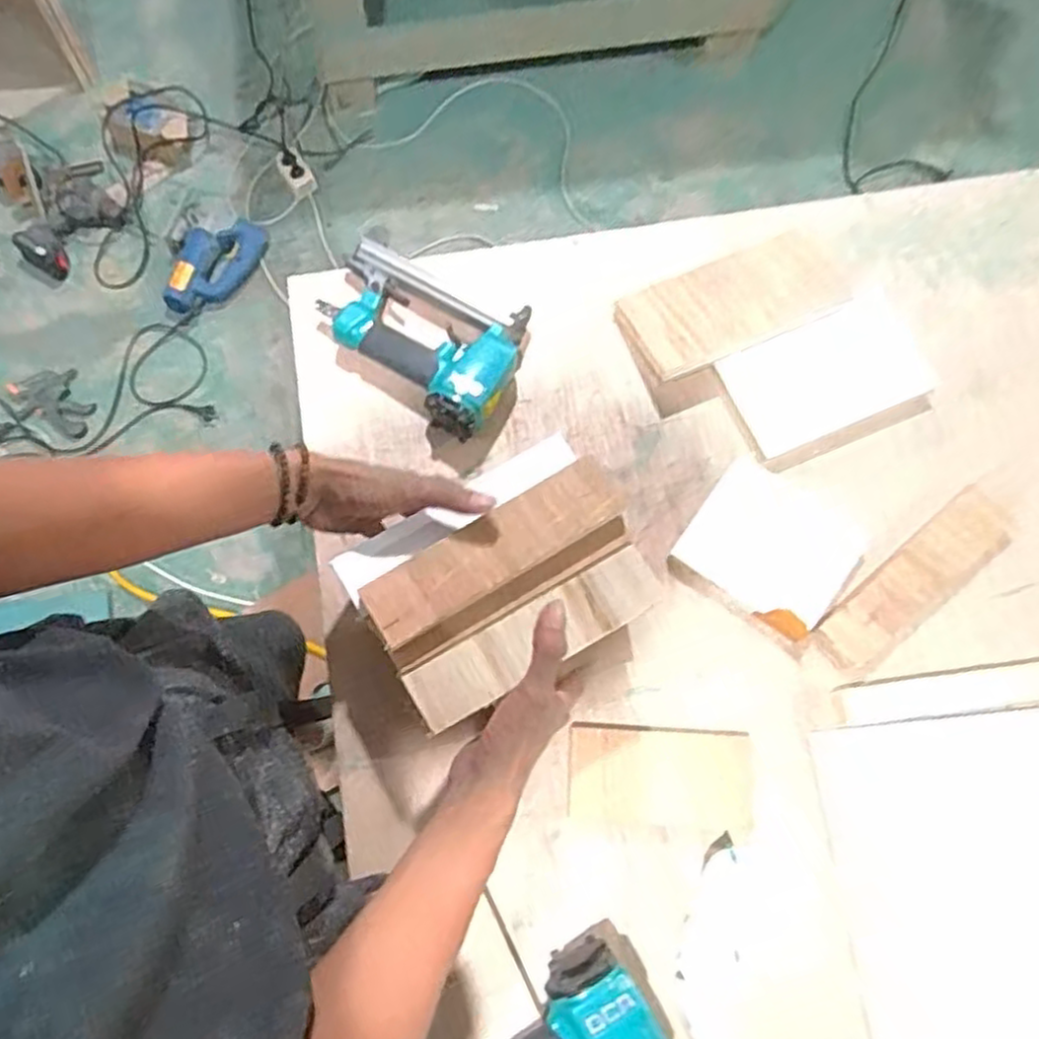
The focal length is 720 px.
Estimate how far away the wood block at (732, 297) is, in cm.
67.7
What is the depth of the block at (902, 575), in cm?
62.3
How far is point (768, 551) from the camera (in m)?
0.63
